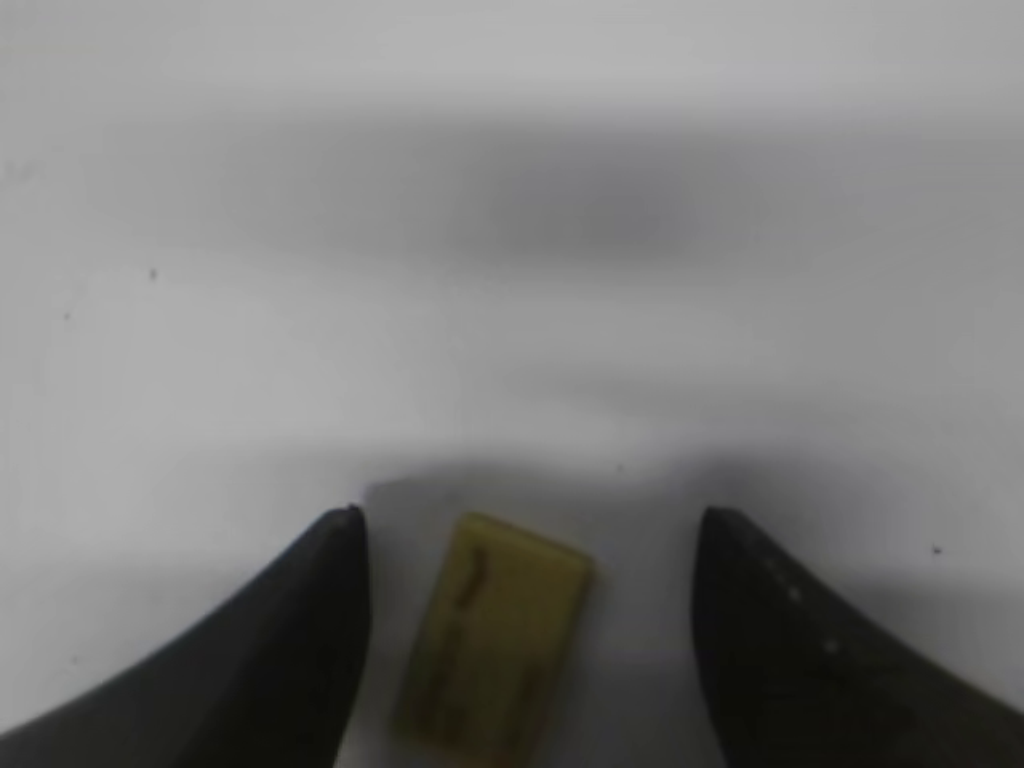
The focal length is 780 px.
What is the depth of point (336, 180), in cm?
13.3
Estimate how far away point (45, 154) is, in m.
0.137
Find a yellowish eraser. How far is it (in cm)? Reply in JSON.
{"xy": [493, 653], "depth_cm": 11.8}
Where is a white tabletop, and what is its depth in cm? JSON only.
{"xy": [512, 288], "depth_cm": 13.0}
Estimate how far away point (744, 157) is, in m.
0.128
